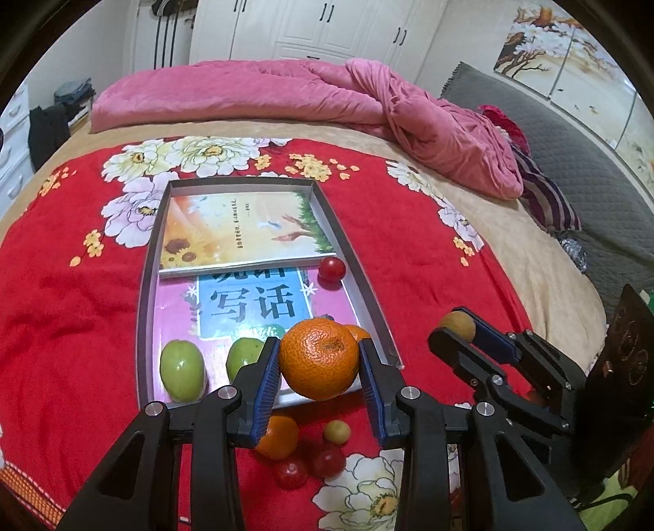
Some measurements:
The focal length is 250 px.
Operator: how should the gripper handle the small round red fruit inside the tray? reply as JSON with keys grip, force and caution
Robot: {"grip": "close the fingertips on opposite sides", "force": "light", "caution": "it's round and can roll, so center it before closing"}
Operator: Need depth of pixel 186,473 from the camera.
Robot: 0.133 metres.
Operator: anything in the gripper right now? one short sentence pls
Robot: Yes, there's an orange between the jaw tips.
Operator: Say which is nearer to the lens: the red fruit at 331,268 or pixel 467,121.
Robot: The red fruit at 331,268.
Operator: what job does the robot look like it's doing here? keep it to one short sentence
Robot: It looks like it's moving fruit into or out of a tray on a bed.
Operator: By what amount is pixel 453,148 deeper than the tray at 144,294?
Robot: 0.356 metres.
